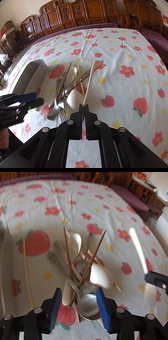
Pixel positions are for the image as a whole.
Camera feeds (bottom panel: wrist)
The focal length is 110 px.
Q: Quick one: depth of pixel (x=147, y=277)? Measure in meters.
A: approximately 0.146 meters
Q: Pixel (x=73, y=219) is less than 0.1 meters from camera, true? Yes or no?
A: no
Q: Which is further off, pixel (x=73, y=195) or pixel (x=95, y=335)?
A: pixel (x=73, y=195)
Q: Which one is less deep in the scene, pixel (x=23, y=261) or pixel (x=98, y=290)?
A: pixel (x=98, y=290)
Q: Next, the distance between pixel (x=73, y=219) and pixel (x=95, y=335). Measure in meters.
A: approximately 0.304 meters
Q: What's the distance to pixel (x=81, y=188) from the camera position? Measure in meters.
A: approximately 0.474 meters
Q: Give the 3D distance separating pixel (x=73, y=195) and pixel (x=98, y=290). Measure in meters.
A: approximately 0.417 meters
